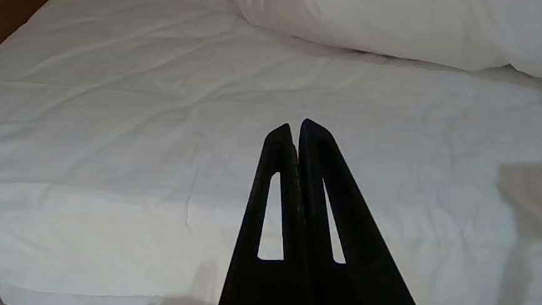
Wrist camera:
Depth to the spot at (7, 126), please.
50 centimeters
When you look at this picture and think about how far things are from the camera, which would you say is nearer, the bed near (110, 131) or the spot at (7, 30)?
The bed near (110, 131)
How distant is the bed near (110, 131) from the spot at (480, 68)?
48 centimeters
Which one is farther, camera-wise: the spot at (251, 118) or the spot at (251, 5)?
The spot at (251, 5)
Depth of the spot at (305, 90) from the viewer?
55 centimeters
